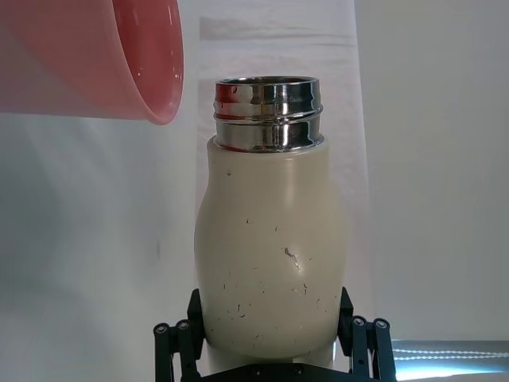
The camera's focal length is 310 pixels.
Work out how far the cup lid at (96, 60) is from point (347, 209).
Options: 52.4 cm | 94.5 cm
52.4 cm
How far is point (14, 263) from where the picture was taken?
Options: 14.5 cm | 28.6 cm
14.5 cm
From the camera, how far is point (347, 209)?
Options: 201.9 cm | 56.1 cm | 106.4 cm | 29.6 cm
56.1 cm
